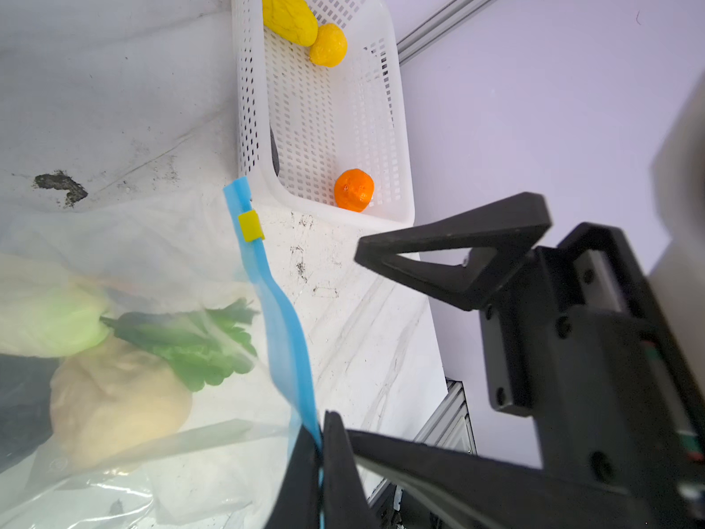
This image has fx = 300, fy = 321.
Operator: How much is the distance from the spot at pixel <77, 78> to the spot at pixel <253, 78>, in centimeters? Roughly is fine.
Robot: Roughly 15 centimeters in a straight line.
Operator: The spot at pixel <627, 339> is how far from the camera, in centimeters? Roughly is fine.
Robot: I'd say 10 centimeters.
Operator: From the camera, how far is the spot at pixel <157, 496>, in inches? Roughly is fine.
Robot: I'd estimate 10 inches.
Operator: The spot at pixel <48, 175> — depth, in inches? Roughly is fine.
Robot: It's about 8 inches away.
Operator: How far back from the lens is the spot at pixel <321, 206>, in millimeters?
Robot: About 290 millimeters.
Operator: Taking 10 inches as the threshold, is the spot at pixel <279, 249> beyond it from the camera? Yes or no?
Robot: yes
